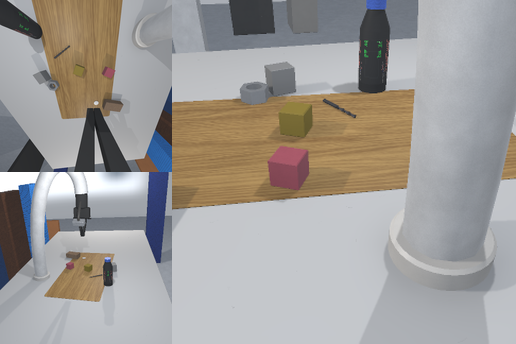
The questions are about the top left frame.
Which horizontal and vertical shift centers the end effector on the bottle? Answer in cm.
15.6 centimeters to the left and 15.3 centimeters up to line up with the bottle.
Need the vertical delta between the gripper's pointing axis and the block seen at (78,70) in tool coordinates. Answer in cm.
About 3.9 centimeters up.
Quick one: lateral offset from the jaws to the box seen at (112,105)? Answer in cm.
Close to 11.0 centimeters to the right.
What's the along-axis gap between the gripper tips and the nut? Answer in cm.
Approx. 17.5 centimeters.
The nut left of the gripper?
yes
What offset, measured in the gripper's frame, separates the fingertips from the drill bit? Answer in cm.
The move is 10.3 centimeters to the left, 9.6 centimeters up and 18.5 centimeters forward.
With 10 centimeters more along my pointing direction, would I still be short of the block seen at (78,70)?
yes
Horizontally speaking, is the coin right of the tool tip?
yes
